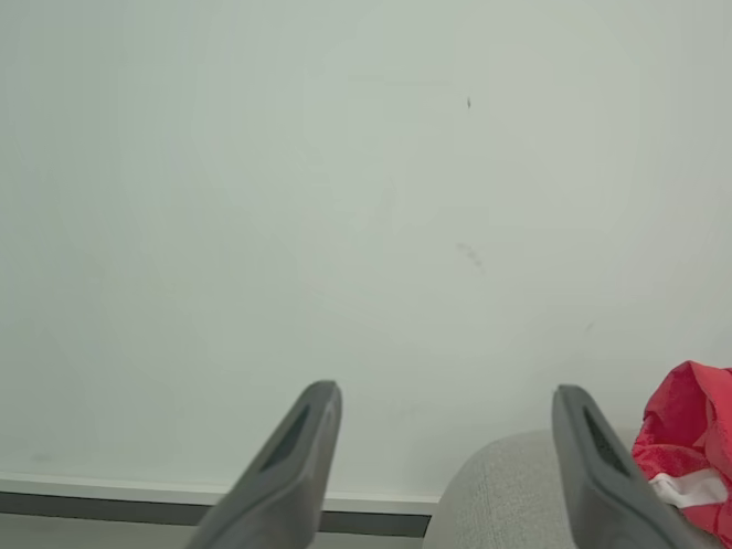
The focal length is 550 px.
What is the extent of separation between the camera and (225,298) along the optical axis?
69.0 centimetres

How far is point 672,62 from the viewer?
56.7 cm

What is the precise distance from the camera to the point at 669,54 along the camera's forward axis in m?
0.565

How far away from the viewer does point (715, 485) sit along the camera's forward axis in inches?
11.41

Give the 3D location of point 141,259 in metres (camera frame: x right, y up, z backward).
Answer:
(-0.260, 0.015, -0.688)

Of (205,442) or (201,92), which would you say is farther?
(205,442)

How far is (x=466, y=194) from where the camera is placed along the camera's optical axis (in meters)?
0.627

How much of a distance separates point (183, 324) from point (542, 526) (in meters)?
0.516

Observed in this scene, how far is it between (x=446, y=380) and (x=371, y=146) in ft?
0.976

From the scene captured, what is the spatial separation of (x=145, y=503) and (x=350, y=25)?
0.671 metres

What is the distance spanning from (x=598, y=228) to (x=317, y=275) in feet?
1.109

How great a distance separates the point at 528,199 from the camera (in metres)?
0.620

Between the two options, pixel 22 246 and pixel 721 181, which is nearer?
pixel 721 181

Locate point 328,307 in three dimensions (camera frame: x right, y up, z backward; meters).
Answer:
(-0.046, -0.041, -0.680)

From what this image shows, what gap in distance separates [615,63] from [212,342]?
22.27 inches

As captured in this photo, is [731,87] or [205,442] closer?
[731,87]

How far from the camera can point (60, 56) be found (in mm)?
638

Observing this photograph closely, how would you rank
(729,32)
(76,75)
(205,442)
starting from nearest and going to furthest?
(729,32), (76,75), (205,442)

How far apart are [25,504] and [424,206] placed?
0.703 meters

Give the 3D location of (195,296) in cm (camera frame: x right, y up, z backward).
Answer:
(-20.3, -2.9, -69.3)

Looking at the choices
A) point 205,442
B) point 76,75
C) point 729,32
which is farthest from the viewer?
point 205,442

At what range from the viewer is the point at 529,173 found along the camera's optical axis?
61.3 cm

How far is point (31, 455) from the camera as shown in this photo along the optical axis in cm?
77.9
